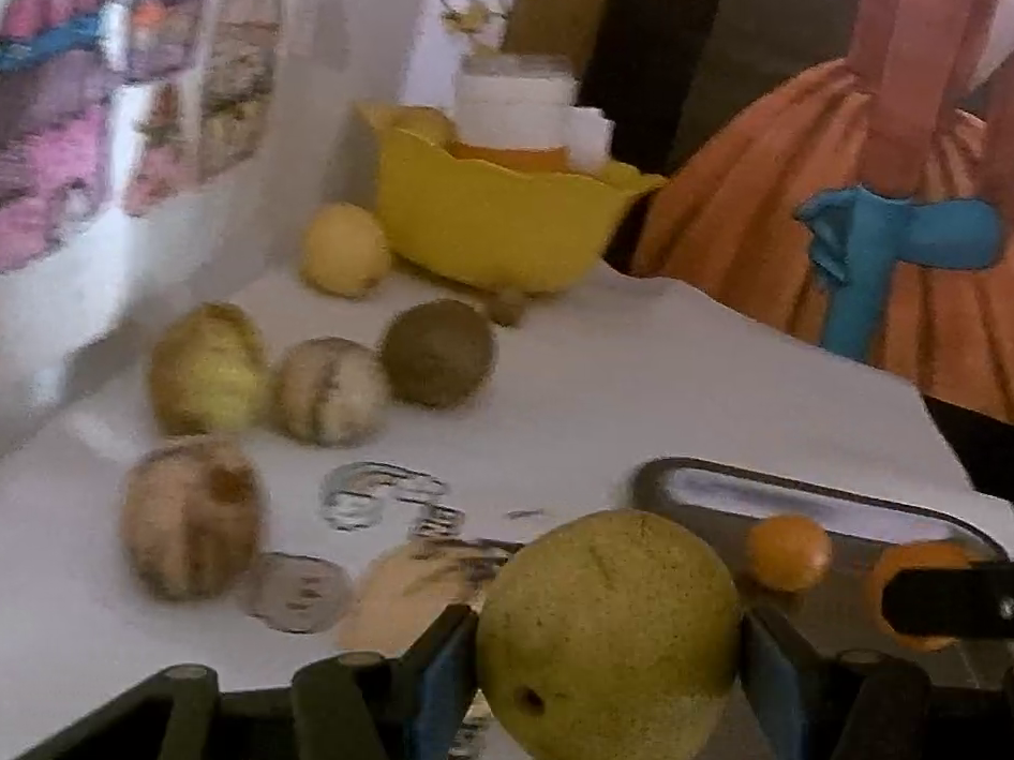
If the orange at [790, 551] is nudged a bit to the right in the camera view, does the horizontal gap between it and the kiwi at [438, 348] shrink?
no
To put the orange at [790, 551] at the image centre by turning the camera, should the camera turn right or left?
right
